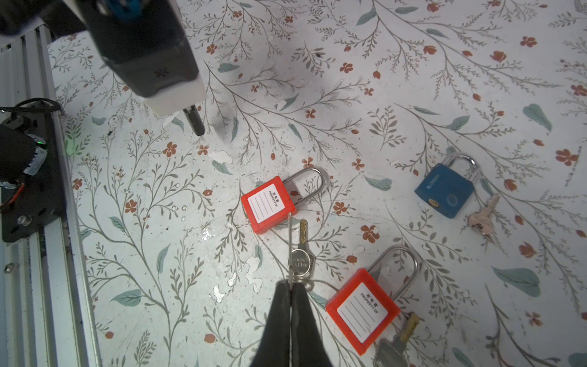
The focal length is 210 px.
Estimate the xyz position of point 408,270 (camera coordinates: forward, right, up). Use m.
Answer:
(0.185, 0.105, -0.078)

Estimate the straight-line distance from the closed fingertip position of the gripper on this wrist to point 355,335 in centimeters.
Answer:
10.5

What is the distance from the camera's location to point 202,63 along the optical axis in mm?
310

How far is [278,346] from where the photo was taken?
0.201ft

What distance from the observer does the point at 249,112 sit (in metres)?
0.268

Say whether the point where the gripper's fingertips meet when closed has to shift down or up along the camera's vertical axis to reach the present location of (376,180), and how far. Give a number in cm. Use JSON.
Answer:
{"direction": "up", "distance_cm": 4.7}

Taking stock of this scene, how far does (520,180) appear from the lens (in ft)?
0.648

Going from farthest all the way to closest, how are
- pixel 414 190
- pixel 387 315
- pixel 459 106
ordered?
pixel 459 106, pixel 414 190, pixel 387 315

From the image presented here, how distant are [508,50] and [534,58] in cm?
2.7

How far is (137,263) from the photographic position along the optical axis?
8.74 inches

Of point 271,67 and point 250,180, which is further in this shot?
point 271,67

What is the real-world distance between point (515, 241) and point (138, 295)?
1.183 ft

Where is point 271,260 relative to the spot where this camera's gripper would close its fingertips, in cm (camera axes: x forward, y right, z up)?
(11.0, -1.9, -2.7)

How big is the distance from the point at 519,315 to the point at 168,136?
394mm

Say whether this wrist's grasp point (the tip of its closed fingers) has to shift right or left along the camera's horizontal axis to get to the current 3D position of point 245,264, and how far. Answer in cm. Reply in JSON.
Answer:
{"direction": "left", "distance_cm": 4.6}

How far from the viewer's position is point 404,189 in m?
0.209

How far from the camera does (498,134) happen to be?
0.704ft

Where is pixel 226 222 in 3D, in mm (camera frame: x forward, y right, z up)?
(224, -71, -46)

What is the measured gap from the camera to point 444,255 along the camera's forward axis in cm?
18.5

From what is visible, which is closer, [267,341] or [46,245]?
[267,341]

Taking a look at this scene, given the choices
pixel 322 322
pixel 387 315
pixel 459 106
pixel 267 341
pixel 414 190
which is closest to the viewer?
pixel 267 341

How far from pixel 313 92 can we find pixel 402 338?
9.94 inches

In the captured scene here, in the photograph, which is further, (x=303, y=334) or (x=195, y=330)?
(x=195, y=330)

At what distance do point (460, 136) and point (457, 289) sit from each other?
14.2 centimetres

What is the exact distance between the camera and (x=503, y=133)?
8.44 inches

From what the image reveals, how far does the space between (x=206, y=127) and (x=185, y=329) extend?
20.9 cm

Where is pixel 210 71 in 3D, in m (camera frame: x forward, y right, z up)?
(0.302, -0.118, 0.144)
